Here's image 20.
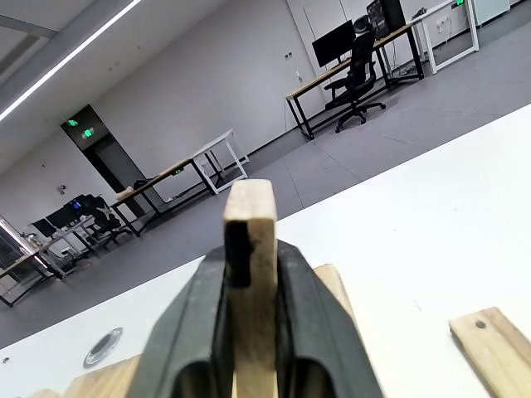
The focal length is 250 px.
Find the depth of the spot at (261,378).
Roughly 8.1 centimeters.
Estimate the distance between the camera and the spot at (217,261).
Roughly 8.0 centimeters.
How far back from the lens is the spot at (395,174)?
Roughly 34.2 centimeters.
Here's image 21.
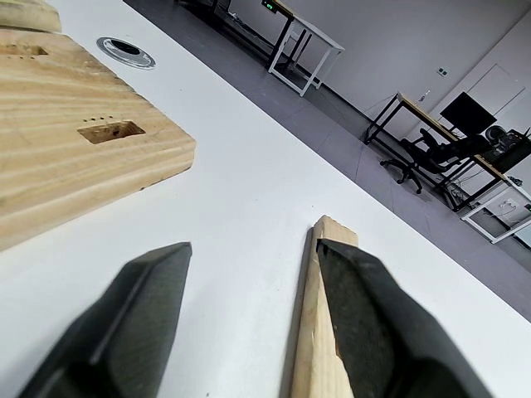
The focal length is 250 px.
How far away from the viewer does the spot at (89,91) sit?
Roughly 18.1 centimeters.
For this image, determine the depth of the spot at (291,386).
Roughly 14.1 centimeters.
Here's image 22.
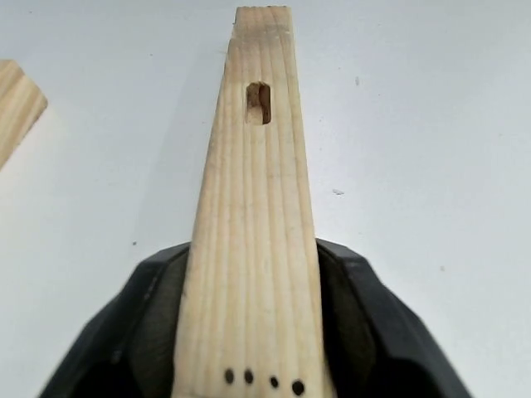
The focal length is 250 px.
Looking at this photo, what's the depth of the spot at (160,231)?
Roughly 11.7 centimeters.
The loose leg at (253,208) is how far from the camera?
Roughly 8.3 centimeters.
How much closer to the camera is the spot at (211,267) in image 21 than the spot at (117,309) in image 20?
26.9 centimeters.
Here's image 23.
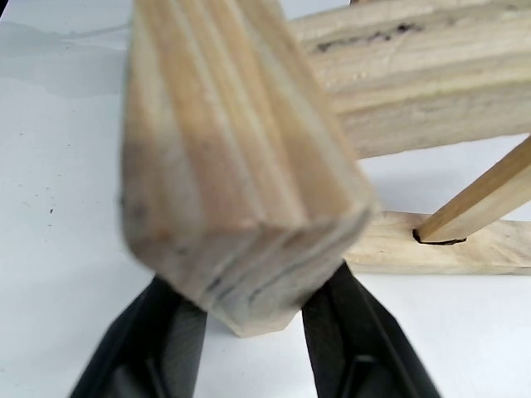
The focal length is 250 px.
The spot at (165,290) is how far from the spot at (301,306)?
Roughly 4.3 centimeters.
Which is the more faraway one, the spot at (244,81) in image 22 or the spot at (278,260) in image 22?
The spot at (244,81) in image 22.
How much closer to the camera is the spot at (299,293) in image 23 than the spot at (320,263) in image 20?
20.1 centimeters.
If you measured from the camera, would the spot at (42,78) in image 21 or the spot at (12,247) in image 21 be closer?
The spot at (12,247) in image 21.
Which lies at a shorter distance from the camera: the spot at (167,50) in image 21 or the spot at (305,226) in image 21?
The spot at (305,226) in image 21.
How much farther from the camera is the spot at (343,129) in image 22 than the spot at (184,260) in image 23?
9.3 centimeters.
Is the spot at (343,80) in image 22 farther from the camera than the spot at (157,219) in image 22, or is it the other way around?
The spot at (343,80) in image 22.
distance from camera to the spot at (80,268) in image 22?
Roughly 10.9 centimeters.
